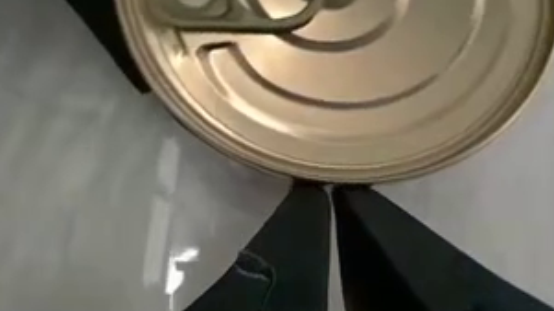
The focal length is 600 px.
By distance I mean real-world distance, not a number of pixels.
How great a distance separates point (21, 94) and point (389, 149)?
0.314 feet

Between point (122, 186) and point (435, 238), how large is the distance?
0.088 m

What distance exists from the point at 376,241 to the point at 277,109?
0.127ft

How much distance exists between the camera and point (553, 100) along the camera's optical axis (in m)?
0.159

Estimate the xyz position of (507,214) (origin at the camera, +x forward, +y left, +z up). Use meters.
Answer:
(0.153, -0.059, -0.015)

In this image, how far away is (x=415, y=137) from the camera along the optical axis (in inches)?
4.27

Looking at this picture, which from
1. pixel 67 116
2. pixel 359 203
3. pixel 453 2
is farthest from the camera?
pixel 67 116

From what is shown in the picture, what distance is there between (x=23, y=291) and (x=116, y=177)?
3.3cm

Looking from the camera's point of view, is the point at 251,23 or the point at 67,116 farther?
the point at 67,116

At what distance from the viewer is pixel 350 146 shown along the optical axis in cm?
10.8

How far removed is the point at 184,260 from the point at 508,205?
0.083m

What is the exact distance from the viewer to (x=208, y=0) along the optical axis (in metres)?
0.111

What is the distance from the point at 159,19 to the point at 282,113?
2.8cm

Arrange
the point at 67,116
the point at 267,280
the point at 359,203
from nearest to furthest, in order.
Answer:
1. the point at 267,280
2. the point at 359,203
3. the point at 67,116

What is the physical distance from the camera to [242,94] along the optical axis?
0.110 metres

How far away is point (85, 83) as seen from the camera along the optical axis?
5.96 inches

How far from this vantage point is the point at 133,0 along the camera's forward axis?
0.357ft

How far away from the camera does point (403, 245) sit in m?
0.077

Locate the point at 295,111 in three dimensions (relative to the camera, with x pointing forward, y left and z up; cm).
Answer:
(11.0, -0.3, 0.8)

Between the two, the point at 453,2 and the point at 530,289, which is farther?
the point at 530,289

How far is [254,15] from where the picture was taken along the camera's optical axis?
0.365 feet

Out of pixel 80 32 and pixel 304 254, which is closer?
pixel 304 254

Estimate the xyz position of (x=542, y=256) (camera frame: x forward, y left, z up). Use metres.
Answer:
(0.152, -0.068, -0.026)
